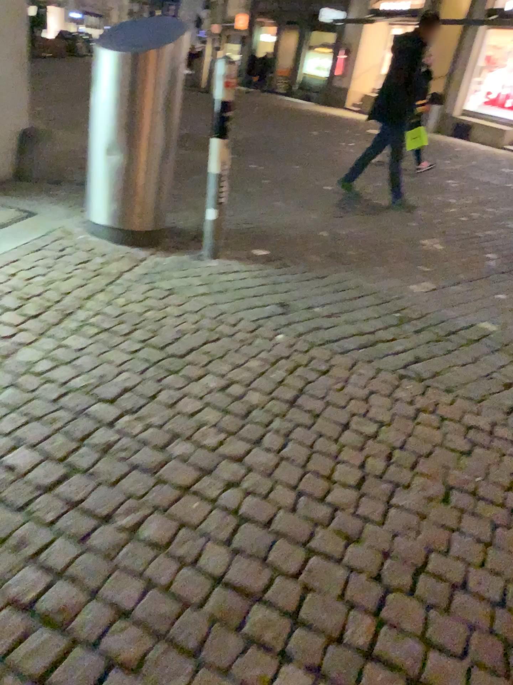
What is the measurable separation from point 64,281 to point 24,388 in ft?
3.22

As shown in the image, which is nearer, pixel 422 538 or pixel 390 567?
pixel 390 567

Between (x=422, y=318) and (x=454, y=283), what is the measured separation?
32.5 inches

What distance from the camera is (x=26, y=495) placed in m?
1.64

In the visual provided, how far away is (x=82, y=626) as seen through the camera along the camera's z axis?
1312mm

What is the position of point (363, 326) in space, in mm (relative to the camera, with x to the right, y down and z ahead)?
(585, -47, 3086)

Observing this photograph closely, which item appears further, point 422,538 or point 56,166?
point 56,166

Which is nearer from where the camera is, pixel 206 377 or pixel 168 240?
pixel 206 377

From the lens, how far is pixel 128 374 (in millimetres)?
2277

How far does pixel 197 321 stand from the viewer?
110 inches

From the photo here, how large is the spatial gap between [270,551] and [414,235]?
3.92 meters

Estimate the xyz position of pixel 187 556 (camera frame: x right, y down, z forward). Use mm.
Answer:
(-185, 598, 1537)

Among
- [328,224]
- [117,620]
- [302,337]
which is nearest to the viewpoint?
[117,620]

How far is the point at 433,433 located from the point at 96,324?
5.05ft

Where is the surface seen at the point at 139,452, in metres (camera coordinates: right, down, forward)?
(-0.39, 0.39, 1.88)

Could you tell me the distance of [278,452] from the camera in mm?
2004

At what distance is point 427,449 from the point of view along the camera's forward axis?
2152 millimetres

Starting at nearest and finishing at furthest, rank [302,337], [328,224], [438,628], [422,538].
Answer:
[438,628]
[422,538]
[302,337]
[328,224]

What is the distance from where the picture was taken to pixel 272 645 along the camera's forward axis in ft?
4.43

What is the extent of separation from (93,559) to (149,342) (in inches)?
46.7

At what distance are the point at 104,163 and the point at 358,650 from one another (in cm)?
283

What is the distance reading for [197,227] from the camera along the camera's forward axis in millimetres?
4133

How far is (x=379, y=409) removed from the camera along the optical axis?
7.74 feet
